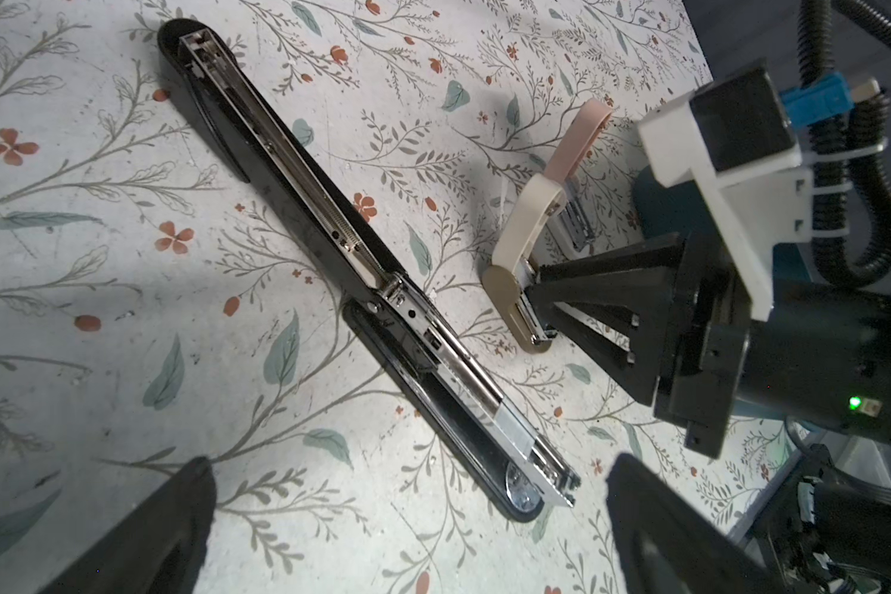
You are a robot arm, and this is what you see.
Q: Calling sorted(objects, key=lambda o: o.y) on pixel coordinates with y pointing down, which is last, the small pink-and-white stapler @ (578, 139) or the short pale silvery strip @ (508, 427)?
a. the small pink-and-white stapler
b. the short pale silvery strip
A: b
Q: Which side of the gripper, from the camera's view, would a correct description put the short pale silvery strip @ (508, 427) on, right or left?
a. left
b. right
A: b
